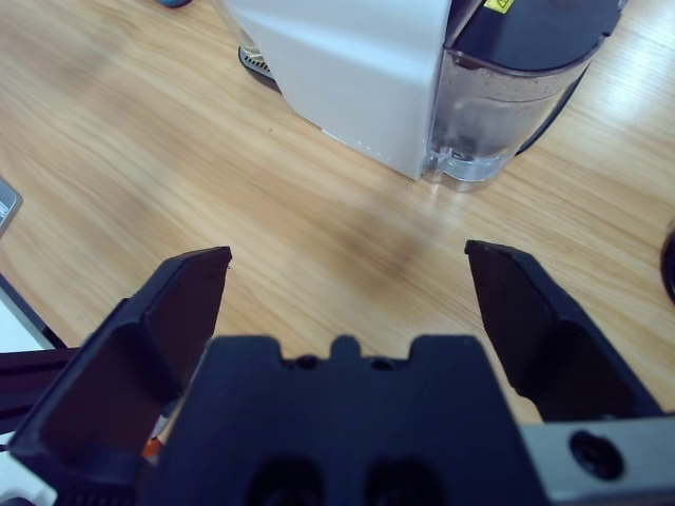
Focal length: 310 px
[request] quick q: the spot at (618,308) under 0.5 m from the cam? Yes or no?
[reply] Yes.
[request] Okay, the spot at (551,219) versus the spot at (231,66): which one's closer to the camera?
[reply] spot at (551,219)
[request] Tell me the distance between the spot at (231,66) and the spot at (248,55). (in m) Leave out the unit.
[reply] 0.05
